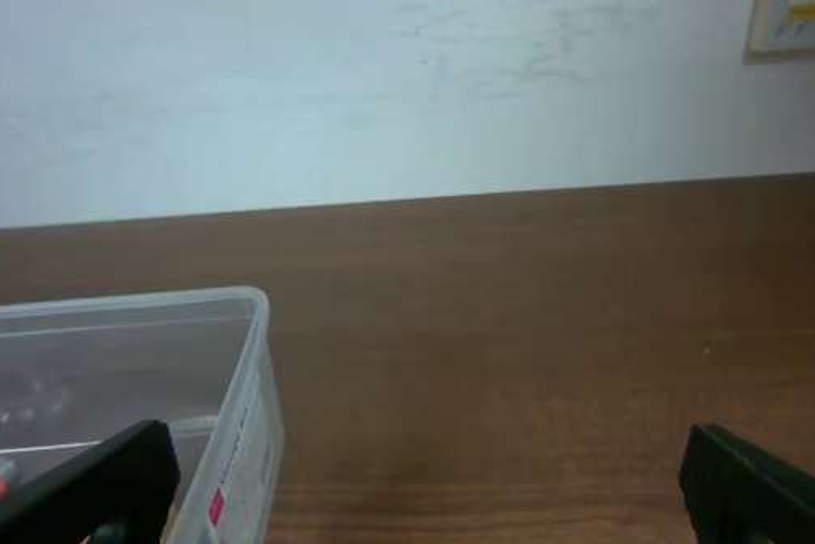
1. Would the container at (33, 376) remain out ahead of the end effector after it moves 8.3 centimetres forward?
yes
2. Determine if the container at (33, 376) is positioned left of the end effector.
yes
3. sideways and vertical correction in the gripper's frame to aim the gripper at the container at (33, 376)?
left by 22.8 centimetres and down by 12.1 centimetres
